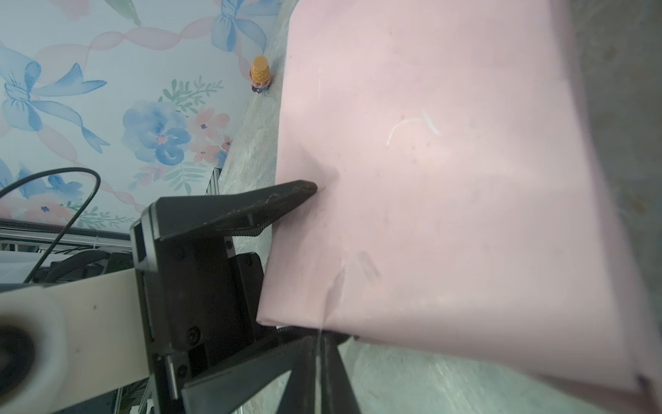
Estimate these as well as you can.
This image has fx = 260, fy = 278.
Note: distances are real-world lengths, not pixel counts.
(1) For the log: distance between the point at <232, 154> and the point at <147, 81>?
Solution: Roughly 8.4 inches.
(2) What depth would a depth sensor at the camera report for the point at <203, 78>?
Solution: Roughly 21.5 inches.
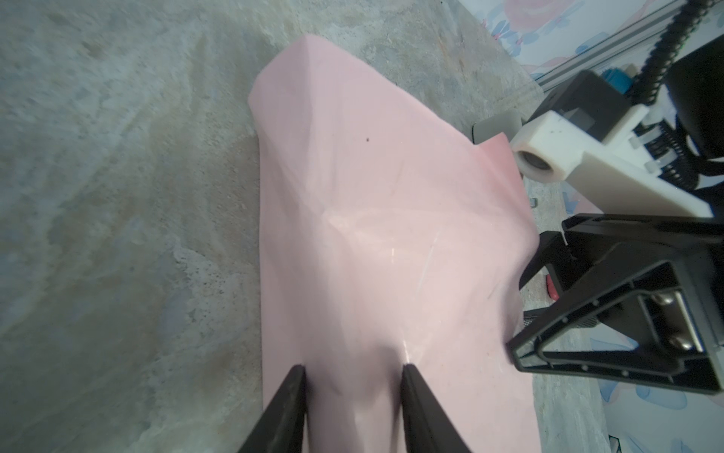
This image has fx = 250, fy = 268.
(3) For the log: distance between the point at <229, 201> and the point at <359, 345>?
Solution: Roughly 4.1 inches.
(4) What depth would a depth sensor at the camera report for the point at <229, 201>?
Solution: Roughly 5.4 inches.
